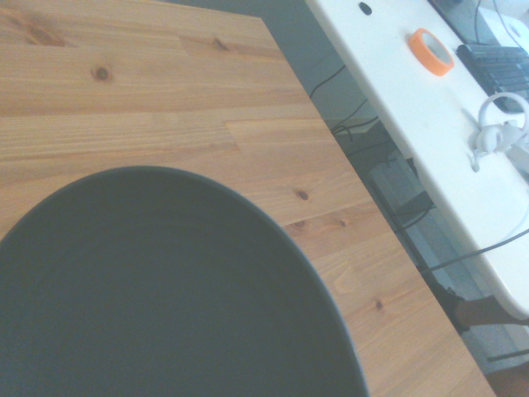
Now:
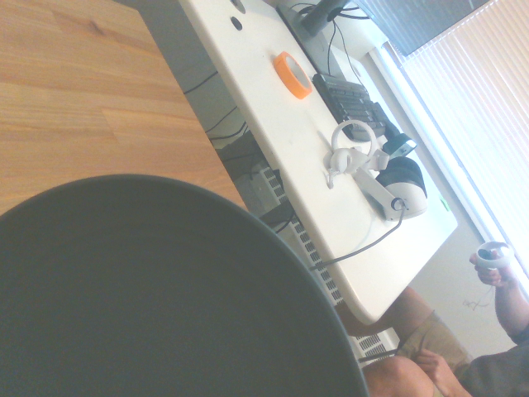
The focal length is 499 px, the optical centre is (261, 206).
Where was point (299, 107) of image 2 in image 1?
[439, 86]
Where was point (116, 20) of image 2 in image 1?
[239, 32]
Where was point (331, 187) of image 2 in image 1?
[476, 170]
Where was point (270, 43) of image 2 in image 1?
[405, 21]
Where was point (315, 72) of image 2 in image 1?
[460, 43]
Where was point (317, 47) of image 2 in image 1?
[463, 14]
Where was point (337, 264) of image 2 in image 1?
[483, 255]
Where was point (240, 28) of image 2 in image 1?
[369, 12]
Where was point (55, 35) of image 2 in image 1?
[183, 60]
